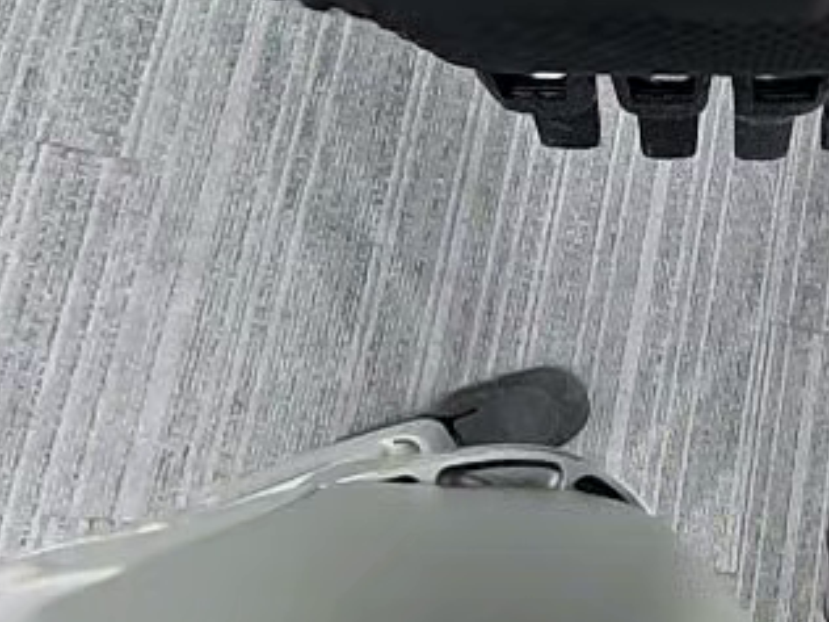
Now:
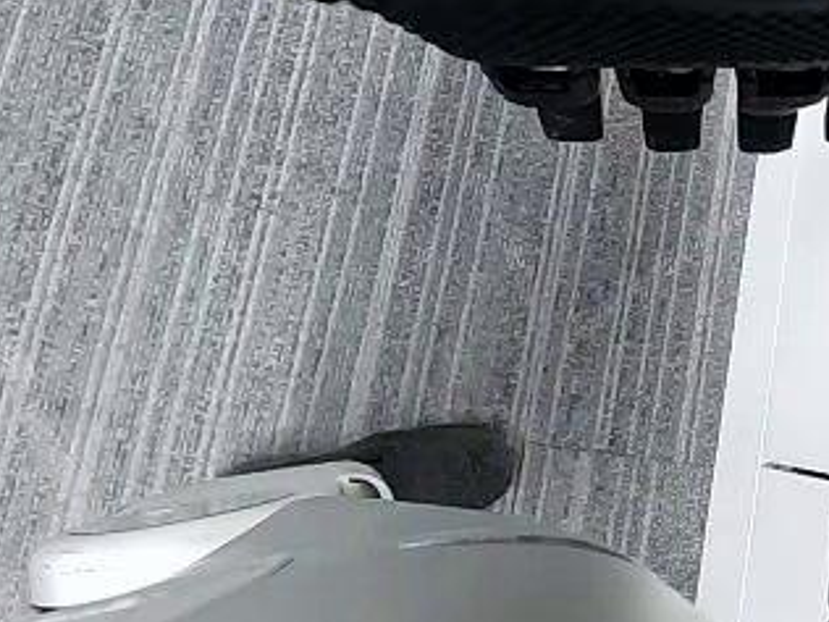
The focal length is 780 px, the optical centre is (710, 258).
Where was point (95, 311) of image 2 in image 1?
[449, 188]
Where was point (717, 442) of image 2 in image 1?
out of view
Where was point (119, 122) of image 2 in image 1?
hidden
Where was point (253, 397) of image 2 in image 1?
[572, 268]
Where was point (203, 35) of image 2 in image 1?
out of view
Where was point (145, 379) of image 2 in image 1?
[490, 248]
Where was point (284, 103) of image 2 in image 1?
hidden
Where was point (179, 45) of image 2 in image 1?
out of view
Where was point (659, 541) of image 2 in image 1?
out of view
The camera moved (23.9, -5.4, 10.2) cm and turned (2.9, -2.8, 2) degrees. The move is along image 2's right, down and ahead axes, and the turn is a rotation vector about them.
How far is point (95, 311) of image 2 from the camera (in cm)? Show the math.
In image 1: (449, 188)
Lens distortion: small
Corrected for the turn = (449, 188) rotated by (-2.9, 2.8, -2) degrees = (490, 237)
Shift in x = 490 - 95 = 395 px
Pixels from centre = 490 - 710 = -220 px
Depth = (focal length * move right - pixels from centre * move ahead) / shift = (780 * 23.9 - (-220) * 10.2) / 395 = (18642 - (-2244)) / 395 = 20886 / 395 = 52.9 cm
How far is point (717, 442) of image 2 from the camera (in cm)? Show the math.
In image 1: out of view, so can't triangulate
Estimated depth: about 64.3 cm
